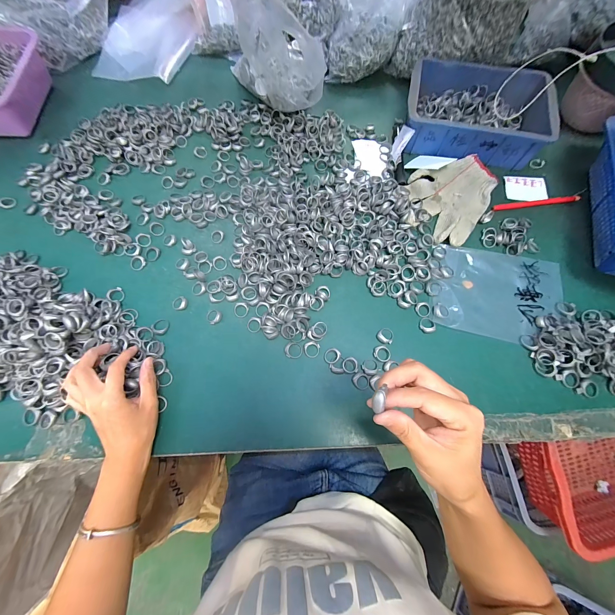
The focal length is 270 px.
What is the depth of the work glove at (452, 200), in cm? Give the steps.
Endpoints: (418, 169), (461, 245)
True size ≈ 15.2 cm
Size in pixels = √((461 − 418)² + (245 − 169)²) = 87 px
Depth = focal length × true size ÷ size in pixels = 270 × 15.2 ÷ 87 = 47.2 cm
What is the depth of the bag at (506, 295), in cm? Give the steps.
Endpoints: (441, 281), (562, 303)
True size ≈ 18.9 cm
Size in pixels = √((562 − 441)² + (303 − 281)²) = 123 px
Depth = focal length × true size ÷ size in pixels = 270 × 18.9 ÷ 123 = 41.5 cm
